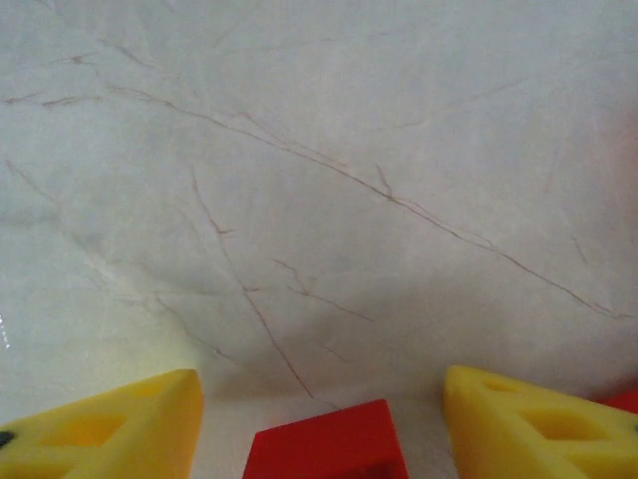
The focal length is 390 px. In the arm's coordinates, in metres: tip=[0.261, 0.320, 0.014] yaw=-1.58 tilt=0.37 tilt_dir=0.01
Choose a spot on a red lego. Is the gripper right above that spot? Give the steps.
Red lego: pixel (325, 443)
Going straight down, the gripper lands at: (320, 386)
Offset right in the picture: about 0.000 m
Offset up in the picture: about -0.006 m
Picture right, in the arm's axes = (cos(yaw), sin(yaw)) = (cos(-1.58), sin(-1.58)) = (-0.009, -1.000)
Picture up, in the arm's axes = (-sin(yaw), cos(yaw)) = (1.000, -0.009)
Move = offset right * picture right + offset up * picture up = 0.000 * (-0.009, -1.000) + (-0.006) * (1.000, -0.009) = (-0.006, 0.000) m
Target = tip + move = (0.261, 0.320) + (-0.006, 0.000) = (0.255, 0.320) m
Length of the move = sqrt((-0.006)^2 + 0.000^2) = 0.006 m
Lined up (within 0.02 m)? 0.006 < 0.02, so yes
